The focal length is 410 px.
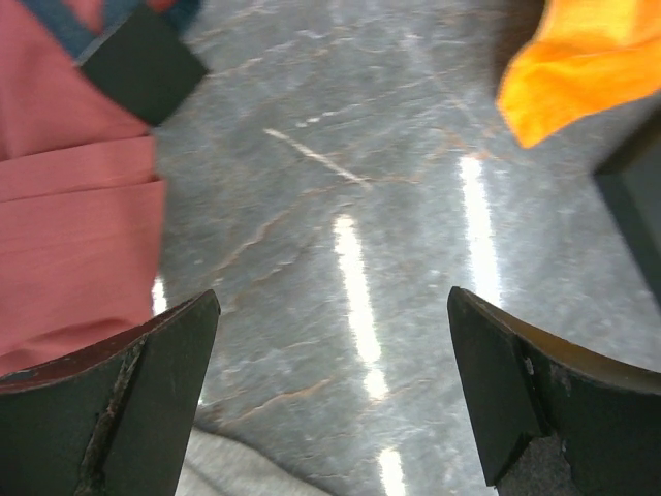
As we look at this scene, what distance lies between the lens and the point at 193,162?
0.210 metres

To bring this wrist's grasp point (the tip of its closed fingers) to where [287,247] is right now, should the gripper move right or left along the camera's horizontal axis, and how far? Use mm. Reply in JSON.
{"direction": "left", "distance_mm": 26}

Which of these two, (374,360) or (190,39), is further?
(374,360)

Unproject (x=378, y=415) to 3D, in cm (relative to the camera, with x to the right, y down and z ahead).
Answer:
(2.7, 10.6, 25.8)

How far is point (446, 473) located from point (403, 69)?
268 mm

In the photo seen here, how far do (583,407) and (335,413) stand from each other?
0.658ft

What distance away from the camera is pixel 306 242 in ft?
0.761

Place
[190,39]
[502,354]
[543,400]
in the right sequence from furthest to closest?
[190,39]
[502,354]
[543,400]

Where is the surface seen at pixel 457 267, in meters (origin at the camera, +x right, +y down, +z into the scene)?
(0.078, 0.011, 0.263)

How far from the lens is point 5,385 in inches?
2.39

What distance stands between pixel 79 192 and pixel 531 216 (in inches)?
10.40

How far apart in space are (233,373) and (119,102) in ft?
0.489

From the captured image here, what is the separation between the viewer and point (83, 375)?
72 millimetres

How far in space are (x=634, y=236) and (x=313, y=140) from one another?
244 millimetres

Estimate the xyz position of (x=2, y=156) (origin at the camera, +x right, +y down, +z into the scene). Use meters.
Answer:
(-0.139, -0.039, 0.166)

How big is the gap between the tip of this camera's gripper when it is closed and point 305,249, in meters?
0.086

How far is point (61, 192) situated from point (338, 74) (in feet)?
0.491

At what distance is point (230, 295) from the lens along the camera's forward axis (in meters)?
0.223

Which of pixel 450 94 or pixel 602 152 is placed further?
pixel 602 152

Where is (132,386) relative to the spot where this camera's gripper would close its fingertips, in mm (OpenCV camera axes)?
(-42, 11, -63)

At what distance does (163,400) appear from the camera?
102 mm

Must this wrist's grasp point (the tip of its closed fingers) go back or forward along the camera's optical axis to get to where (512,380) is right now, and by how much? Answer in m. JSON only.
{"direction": "back", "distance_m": 0.054}

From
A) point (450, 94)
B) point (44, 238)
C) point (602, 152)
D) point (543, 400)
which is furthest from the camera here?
point (602, 152)

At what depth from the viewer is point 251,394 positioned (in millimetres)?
232

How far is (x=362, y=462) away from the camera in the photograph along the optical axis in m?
0.259

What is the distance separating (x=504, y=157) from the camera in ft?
0.865

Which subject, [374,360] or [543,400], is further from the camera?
[374,360]
